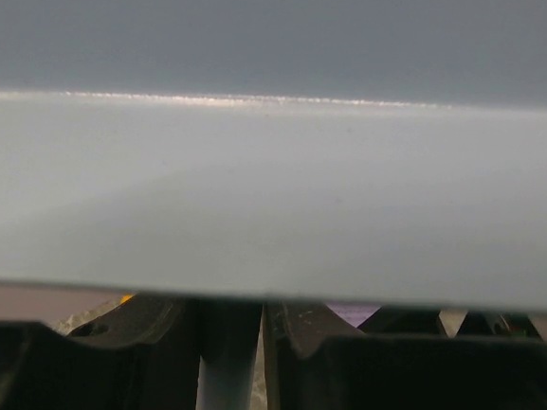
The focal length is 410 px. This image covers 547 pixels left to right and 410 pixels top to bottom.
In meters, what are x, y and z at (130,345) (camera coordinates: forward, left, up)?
(0.062, 0.022, -0.022)

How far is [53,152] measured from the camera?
0.085 meters

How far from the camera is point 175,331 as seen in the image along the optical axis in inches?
3.20

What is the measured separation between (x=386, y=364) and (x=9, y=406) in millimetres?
31

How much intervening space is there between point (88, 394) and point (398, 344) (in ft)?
0.121

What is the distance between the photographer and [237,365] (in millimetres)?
100

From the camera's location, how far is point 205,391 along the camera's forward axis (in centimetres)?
10.1

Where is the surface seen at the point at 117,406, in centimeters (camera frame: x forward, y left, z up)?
(5.4, 2.1, -2.8)

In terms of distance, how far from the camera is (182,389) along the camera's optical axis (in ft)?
0.294

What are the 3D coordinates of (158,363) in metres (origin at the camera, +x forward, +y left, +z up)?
(0.069, 0.020, -0.027)

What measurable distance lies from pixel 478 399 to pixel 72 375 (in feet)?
0.129

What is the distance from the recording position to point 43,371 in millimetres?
37

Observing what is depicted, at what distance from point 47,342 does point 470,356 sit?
1.51 inches

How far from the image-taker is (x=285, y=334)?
74 millimetres

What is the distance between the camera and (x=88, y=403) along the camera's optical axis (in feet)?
0.157

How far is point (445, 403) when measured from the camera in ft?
0.103
